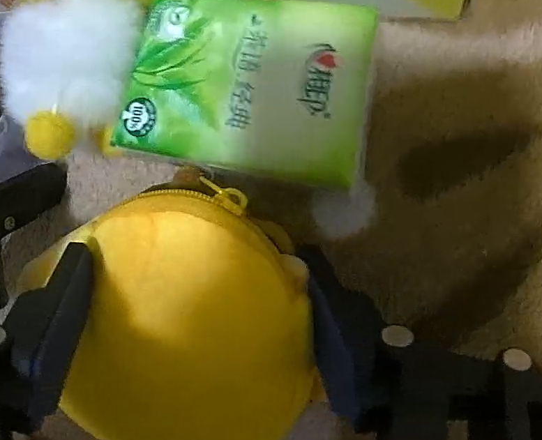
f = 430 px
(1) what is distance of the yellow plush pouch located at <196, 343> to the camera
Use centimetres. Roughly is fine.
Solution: 10 centimeters
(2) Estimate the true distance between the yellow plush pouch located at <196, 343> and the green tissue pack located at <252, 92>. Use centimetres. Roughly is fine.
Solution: 7 centimeters
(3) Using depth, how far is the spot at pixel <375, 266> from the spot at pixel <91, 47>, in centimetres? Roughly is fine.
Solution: 11 centimeters
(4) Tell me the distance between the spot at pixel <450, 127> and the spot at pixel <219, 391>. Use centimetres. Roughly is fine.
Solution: 10 centimeters
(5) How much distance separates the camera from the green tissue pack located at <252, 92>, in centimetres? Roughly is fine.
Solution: 11 centimeters
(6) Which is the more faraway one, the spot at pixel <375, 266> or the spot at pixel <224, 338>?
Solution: The spot at pixel <375, 266>
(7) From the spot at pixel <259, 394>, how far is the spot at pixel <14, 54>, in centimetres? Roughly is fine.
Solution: 13 centimeters
